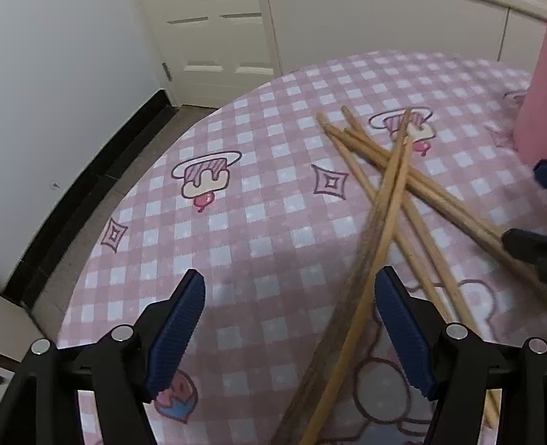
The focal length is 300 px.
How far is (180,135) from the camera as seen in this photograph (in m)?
1.414

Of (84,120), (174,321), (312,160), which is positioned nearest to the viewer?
(174,321)

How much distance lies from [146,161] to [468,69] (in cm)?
139.5

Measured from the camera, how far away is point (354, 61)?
0.263m

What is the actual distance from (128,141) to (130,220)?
1.455 meters

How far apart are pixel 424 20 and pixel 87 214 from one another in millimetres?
1448

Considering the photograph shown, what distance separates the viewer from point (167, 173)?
221 millimetres

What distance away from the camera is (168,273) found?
0.172m

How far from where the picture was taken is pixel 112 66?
117.1 centimetres

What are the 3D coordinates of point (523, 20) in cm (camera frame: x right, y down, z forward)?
(33.9, -26.5, 23.3)

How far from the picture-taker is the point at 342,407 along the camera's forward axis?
0.383 feet

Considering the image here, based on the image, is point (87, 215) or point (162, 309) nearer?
point (162, 309)

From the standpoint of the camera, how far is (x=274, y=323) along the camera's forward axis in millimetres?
146

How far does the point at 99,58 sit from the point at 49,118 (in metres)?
0.364

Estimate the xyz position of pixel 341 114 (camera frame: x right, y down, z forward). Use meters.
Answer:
(0.052, -0.084, 0.221)

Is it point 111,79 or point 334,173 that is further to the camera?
point 111,79

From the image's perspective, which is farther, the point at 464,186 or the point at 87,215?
the point at 87,215

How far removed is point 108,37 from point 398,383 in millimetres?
1572

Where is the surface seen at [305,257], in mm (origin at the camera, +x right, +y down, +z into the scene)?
(17, 19, 163)

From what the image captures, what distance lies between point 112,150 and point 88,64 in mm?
459

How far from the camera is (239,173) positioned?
20.6 cm

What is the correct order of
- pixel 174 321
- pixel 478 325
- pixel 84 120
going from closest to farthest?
1. pixel 174 321
2. pixel 478 325
3. pixel 84 120

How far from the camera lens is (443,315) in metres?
0.126
